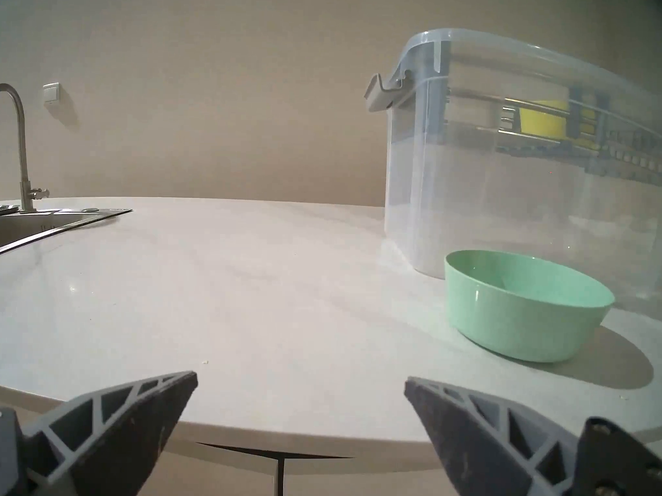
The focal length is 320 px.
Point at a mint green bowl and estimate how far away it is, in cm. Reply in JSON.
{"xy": [526, 307], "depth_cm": 16.4}
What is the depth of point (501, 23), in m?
0.896
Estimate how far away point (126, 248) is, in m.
0.389
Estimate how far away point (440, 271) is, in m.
0.331
